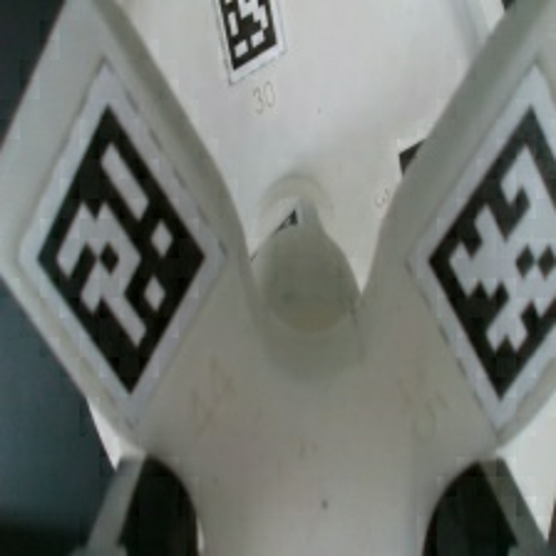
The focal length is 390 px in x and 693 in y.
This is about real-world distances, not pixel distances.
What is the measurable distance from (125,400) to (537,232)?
0.068m

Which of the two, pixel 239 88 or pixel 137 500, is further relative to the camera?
pixel 239 88

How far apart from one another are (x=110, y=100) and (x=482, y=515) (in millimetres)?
70

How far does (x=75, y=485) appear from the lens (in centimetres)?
20.6

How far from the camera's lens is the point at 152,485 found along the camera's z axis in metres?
0.069

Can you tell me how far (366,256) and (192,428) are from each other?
12.0cm

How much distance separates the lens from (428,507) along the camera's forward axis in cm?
7.2

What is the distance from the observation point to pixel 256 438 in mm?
68

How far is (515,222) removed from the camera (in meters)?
0.061

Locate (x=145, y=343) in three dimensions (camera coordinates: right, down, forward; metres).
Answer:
(-0.022, 0.006, 0.064)

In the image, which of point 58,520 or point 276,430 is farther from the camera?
point 58,520

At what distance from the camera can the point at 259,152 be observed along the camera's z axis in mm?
171

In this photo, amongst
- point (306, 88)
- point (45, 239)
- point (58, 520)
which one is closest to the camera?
point (45, 239)

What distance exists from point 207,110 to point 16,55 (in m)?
0.085

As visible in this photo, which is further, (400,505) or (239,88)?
(239,88)

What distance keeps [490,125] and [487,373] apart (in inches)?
0.91

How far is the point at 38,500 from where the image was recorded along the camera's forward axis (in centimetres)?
20.8

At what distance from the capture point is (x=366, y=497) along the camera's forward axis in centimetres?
7.1

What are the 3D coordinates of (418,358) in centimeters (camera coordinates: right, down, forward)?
(2.3, 0.8, 6.5)

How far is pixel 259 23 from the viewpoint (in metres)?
0.164

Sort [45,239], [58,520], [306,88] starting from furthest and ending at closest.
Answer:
[58,520], [306,88], [45,239]

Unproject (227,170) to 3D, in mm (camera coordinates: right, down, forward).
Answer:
(-23, -25, 165)
